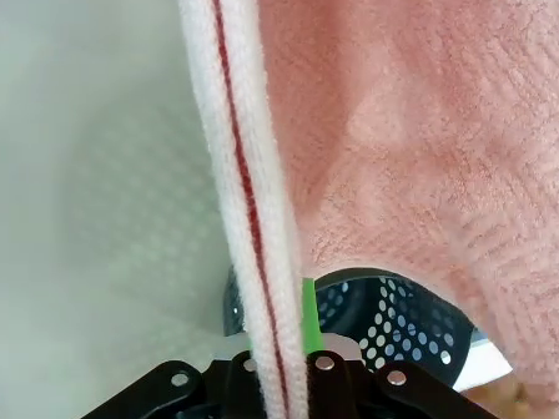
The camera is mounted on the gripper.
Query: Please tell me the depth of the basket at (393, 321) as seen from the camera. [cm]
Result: Somewhere near 54 centimeters.
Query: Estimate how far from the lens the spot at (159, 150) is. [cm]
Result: The depth is 48 centimeters.
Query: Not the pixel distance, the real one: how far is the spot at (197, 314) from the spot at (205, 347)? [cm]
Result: That's roughly 5 centimeters.
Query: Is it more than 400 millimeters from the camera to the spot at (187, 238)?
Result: Yes.
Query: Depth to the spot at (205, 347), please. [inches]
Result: Depth: 22 inches.
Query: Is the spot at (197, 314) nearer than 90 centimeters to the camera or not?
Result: Yes.
